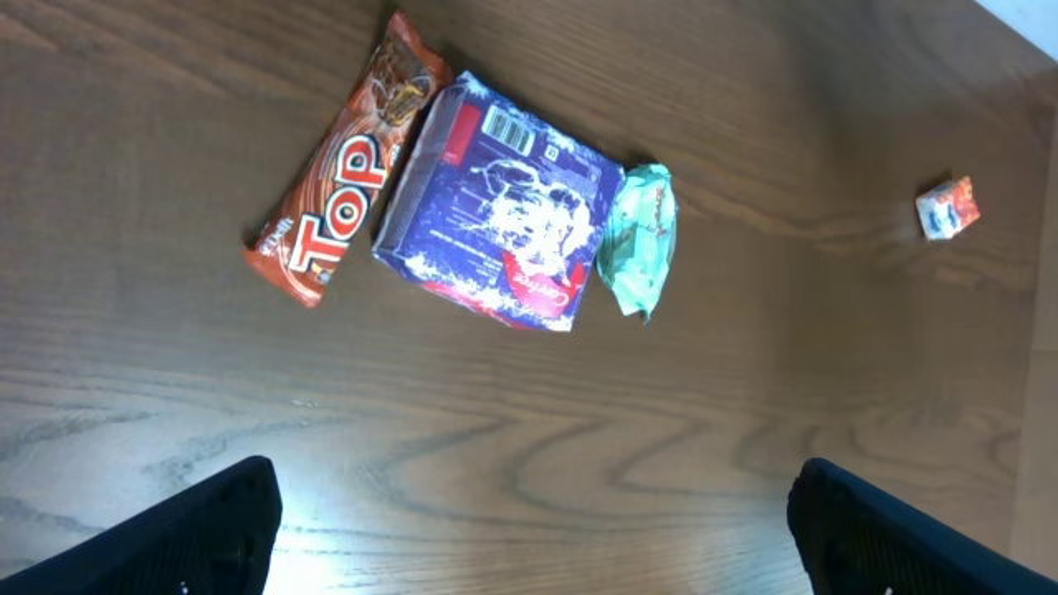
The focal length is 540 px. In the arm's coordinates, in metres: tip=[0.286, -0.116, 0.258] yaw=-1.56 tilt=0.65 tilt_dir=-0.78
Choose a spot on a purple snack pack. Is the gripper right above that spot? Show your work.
Purple snack pack: pixel (498, 215)
Going straight down, the gripper lands at: (324, 345)
Gap right in the image ≈ 0.088 m
Gap up in the image ≈ 0.079 m
Image right, in the arm's axes = (cos(yaw), sin(yaw)) = (cos(-1.56), sin(-1.56)) = (0.011, -1.000)
Image up, in the arm's axes = (-sin(yaw), cos(yaw)) = (1.000, 0.011)
Move = gap right · image right + gap up · image up = 0.088 · (0.011, -1.000) + 0.079 · (1.000, 0.011) = (0.080, -0.087) m
Goal = tip + move = (0.286, -0.116) + (0.080, -0.087) = (0.366, -0.203) m
Length of the move = √(0.080² + (-0.087)²) = 0.118 m
Lined up (within 0.02 m)? 0.118 ≥ 0.02, so no
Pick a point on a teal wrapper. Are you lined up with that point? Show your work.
Teal wrapper: pixel (637, 248)
Going straight down, the gripper lands at: (324, 345)
Gap right in the image ≈ 0.202 m
Gap up in the image ≈ 0.067 m
Image right, in the arm's axes = (cos(yaw), sin(yaw)) = (cos(-1.56), sin(-1.56)) = (0.011, -1.000)
Image up, in the arm's axes = (-sin(yaw), cos(yaw)) = (1.000, 0.011)
Move = gap right · image right + gap up · image up = 0.202 · (0.011, -1.000) + 0.067 · (1.000, 0.011) = (0.069, -0.201) m
Goal = tip + move = (0.286, -0.116) + (0.069, -0.201) = (0.355, -0.317) m
Length of the move = √(0.069² + (-0.201)²) = 0.213 m
Lined up (within 0.02 m)? 0.213 ≥ 0.02, so no
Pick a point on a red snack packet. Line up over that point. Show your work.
Red snack packet: pixel (306, 233)
Going straight down, the gripper lands at: (324, 345)
Gap right in the image ≈ -0.013 m
Gap up in the image ≈ 0.066 m
Image right, in the arm's axes = (cos(yaw), sin(yaw)) = (cos(-1.56), sin(-1.56)) = (0.011, -1.000)
Image up, in the arm's axes = (-sin(yaw), cos(yaw)) = (1.000, 0.011)
Move = gap right · image right + gap up · image up = -0.013 · (0.011, -1.000) + 0.066 · (1.000, 0.011) = (0.066, 0.014) m
Goal = tip + move = (0.286, -0.116) + (0.066, 0.014) = (0.352, -0.102) m
Length of the move = √(0.066² + 0.014²) = 0.067 m
Lined up already (within 0.02 m)? 0.067 ≥ 0.02, so no
